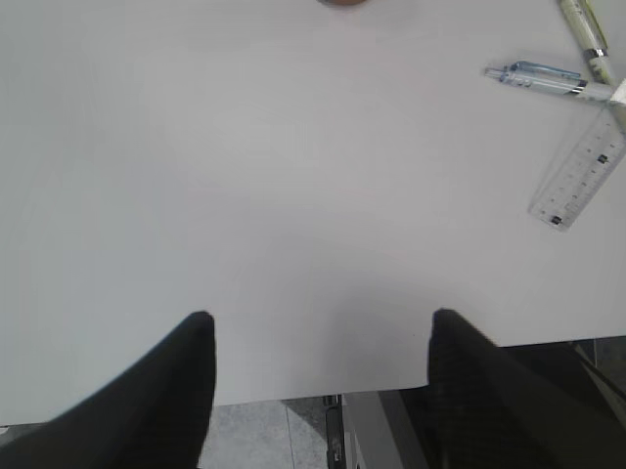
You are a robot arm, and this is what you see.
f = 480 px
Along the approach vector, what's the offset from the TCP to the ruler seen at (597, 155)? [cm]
22.3 centimeters in the pointing direction.

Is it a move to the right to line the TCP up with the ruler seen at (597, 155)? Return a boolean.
true

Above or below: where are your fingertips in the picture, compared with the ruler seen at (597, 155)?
In the picture, the fingertips are below the ruler seen at (597, 155).

